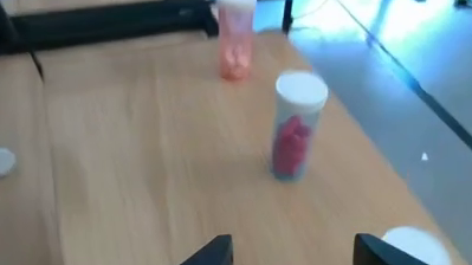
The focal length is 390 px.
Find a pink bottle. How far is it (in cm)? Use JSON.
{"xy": [234, 30], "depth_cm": 26.6}
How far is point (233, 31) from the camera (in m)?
0.27
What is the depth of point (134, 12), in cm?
58.2
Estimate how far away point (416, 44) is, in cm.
223.8
